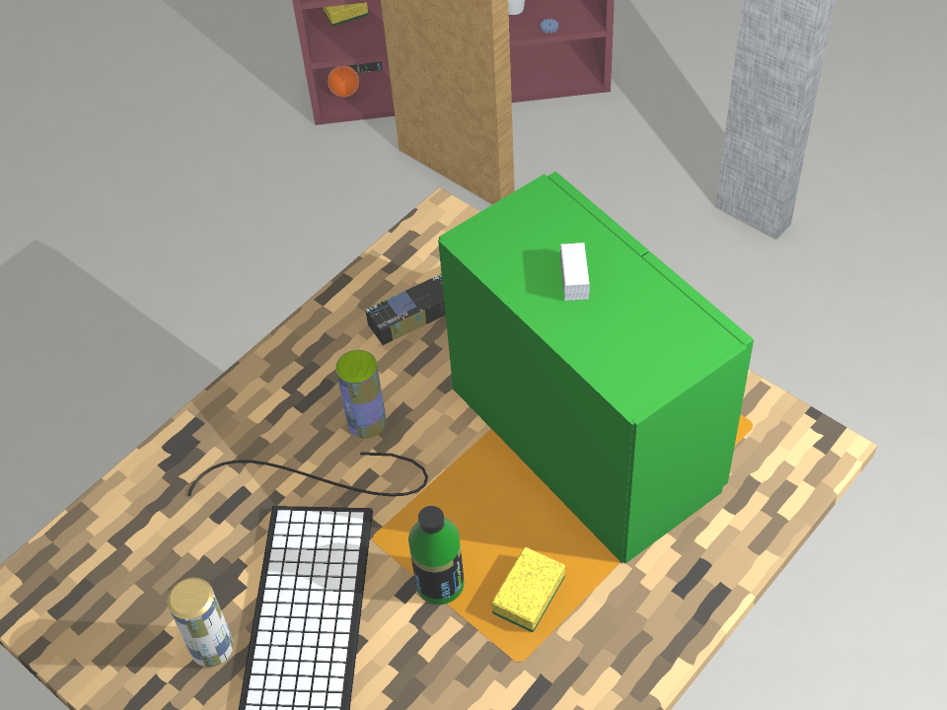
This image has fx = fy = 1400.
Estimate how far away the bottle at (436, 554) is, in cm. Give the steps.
Physical size ≈ 5.9 cm
Opposite edges: (411, 557), (461, 552)
Size in pixels = sqrt((461 - 411)^2 + (557 - 552)^2) = 50 px
Depth = focal length * physical size / size in pixels = 1400 * 5.9 / 50 = 165.2 cm
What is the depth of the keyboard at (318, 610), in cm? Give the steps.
Physical size ≈ 13.0 cm
Opposite edges: (256, 603), (360, 615)
Size in pixels = sqrt((360 - 256)^2 + (615 - 603)^2) = 105 px
Depth = focal length * physical size / size in pixels = 1400 * 13.0 / 105 = 173.3 cm
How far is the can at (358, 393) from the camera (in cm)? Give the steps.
Physical size ≈ 5.2 cm
Opposite edges: (341, 397), (381, 390)
Size in pixels = sqrt((381 - 341)^2 + (397 - 390)^2) = 41 px
Depth = focal length * physical size / size in pixels = 1400 * 5.2 / 41 = 177.6 cm
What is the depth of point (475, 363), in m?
1.795
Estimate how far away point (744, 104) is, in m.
2.930
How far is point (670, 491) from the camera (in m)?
1.685
